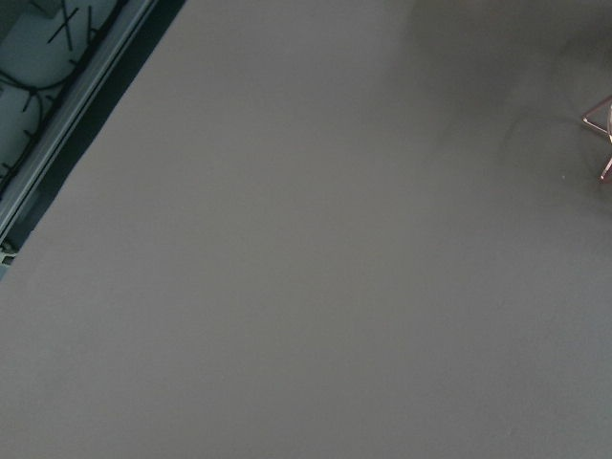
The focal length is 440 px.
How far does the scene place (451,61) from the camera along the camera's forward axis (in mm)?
440

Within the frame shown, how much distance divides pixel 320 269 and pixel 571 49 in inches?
12.69

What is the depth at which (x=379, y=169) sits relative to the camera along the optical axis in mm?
444

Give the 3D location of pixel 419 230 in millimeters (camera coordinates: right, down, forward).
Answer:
(110, -1, 436)

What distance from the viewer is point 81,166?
0.482 metres

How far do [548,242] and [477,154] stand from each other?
0.106m

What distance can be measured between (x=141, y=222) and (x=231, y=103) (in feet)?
0.517

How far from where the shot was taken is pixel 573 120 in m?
0.423

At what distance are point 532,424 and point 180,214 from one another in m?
0.400

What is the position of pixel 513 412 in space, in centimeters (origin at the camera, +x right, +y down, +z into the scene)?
(19.5, 17.0, 41.7)

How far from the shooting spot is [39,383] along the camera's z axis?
1.568ft

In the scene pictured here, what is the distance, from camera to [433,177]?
437mm

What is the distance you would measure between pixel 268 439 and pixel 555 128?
41.3 cm

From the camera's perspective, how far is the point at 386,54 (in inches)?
17.64

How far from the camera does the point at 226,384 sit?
17.81 inches

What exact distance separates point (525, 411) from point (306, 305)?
0.228m

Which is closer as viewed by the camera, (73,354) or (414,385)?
(414,385)

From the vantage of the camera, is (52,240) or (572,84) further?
(52,240)

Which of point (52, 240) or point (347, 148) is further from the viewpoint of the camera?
point (52, 240)

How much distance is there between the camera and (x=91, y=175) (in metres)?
0.480

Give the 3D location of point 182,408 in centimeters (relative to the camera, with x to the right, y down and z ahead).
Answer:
(-12.8, 18.2, 45.7)
